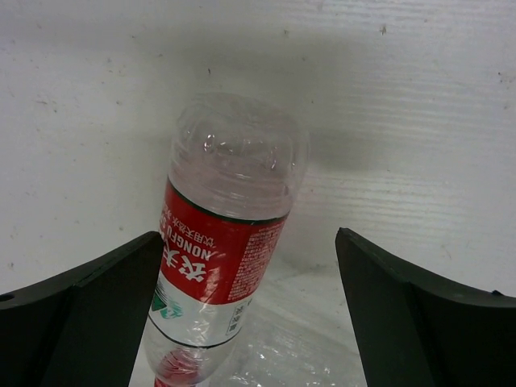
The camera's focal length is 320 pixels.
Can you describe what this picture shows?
A clear plastic bottle with a red label lies on a pale, speckled surface, with dark gripper fingers at the left and right edges.
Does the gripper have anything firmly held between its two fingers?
No, its fingers are open and nothing is clamped between them.
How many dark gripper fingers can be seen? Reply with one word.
Two
gripper has to go left to reach the red-label bottle at x=222, y=234?
yes
